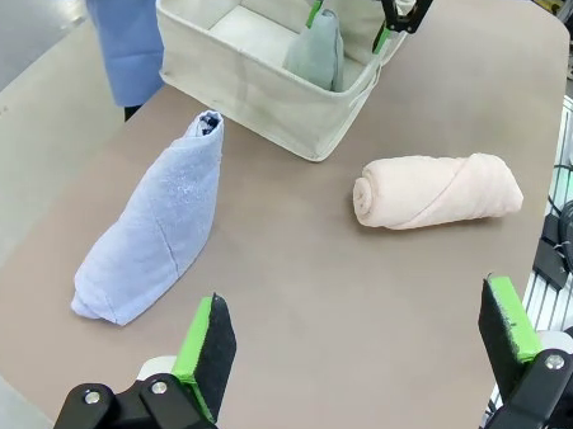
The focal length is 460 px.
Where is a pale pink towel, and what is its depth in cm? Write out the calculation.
Pixel: (403, 192)
Edge pixels: (433, 157), (440, 222)
Size in pixels = sqrt((440 - 433)**2 + (222 - 157)**2) = 65 px
True size ~ 8.3 cm
Distance from the camera = focal length * true size / size in pixels = 460 * 8.3 / 65 = 58.7 cm
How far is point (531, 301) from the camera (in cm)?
74.5
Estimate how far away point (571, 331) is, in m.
0.715
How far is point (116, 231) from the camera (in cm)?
43.1
